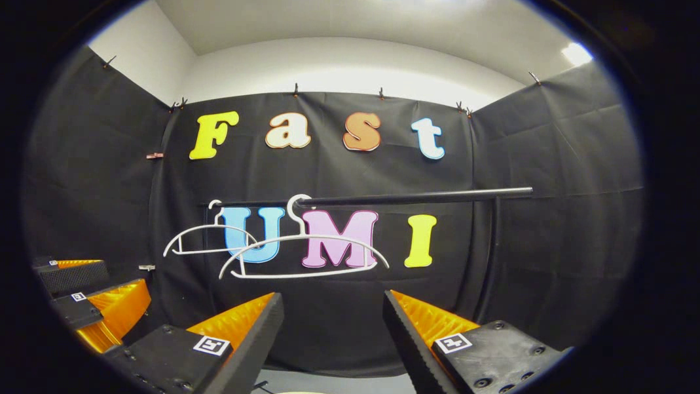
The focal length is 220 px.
(1) Depth difference? the surface at 425,141 vs. the surface at 491,230. Use a full sentence.
Solution: Depth-wise, the surface at 425,141 exceeds the surface at 491,230 by 0.175 metres.
(2) Depth difference? the surface at 320,149 vs. the black rail at 414,198. Use a full sentence.
Solution: Depth-wise, the surface at 320,149 exceeds the black rail at 414,198 by 0.663 metres.
(3) Depth difference? the surface at 467,120 vs. the surface at 269,109. Use a full sentence.
Solution: Depth-wise, the surface at 467,120 exceeds the surface at 269,109 by 0.212 metres.
(4) Tell me the distance from the camera to the surface at 326,259. Use a full sentence.
Solution: From where the picture was taken, the surface at 326,259 is about 0.858 metres away.
(5) Given 0.4 metres, is the surface at 201,254 nearer the camera than that? True or false?
Solution: False
(6) How far is the black rail at 414,198 away from the surface at 467,120? Use a full sentence.
Solution: The distance of the black rail at 414,198 from the surface at 467,120 is about 1.279 metres.
(7) How far apart, point to point, are the surface at 326,259 and the surface at 491,230? Use a full sentence.
Solution: The estimated distance from the surface at 491,230 to the surface at 326,259 is 0.847 metres.
